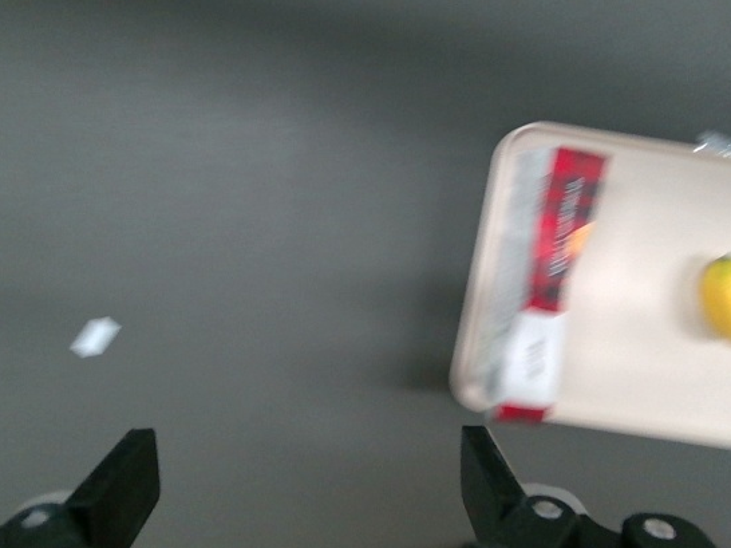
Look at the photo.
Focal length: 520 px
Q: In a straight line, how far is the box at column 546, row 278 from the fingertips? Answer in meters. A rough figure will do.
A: 0.27 m
